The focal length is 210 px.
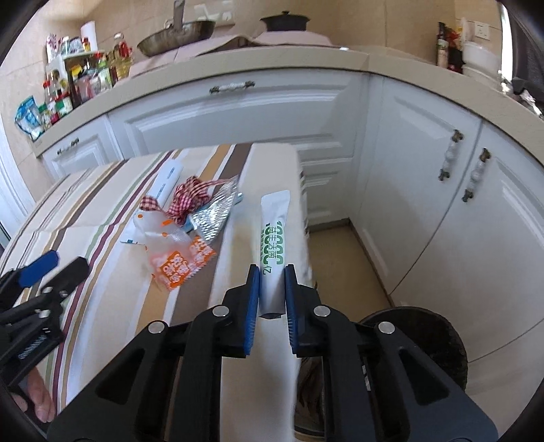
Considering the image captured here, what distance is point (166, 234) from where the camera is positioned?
15.0 centimetres

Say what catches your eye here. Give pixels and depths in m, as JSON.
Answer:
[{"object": "red-and-white checked ribbon bow", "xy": [190, 197], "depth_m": 0.184}, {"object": "round dark trash bin", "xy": [424, 326], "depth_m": 0.265}, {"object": "white cabinet doors", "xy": [424, 190], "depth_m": 0.413}, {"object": "tabletop", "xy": [101, 306], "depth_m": 0.136}, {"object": "crinkled silver foil wrapper", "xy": [214, 214], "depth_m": 0.186}]

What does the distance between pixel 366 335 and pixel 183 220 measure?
165 mm

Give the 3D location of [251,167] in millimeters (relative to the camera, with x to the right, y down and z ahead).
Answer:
(-30, -74, 287)

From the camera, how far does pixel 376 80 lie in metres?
0.463

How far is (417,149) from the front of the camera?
1.330 ft

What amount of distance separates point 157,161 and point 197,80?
0.270 metres

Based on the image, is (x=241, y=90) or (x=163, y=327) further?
(x=241, y=90)

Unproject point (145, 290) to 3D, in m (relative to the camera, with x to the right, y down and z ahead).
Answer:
(-0.112, 0.062, 0.153)

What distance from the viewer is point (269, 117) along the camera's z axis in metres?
0.552

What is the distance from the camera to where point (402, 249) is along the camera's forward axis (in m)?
0.546

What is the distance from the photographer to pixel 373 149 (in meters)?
0.605

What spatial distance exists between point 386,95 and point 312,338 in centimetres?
63.1

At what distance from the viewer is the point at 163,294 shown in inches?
5.93

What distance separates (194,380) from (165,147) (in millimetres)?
646

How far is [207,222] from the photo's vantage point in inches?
7.07

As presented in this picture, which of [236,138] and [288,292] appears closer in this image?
[288,292]

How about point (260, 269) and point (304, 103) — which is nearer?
point (260, 269)
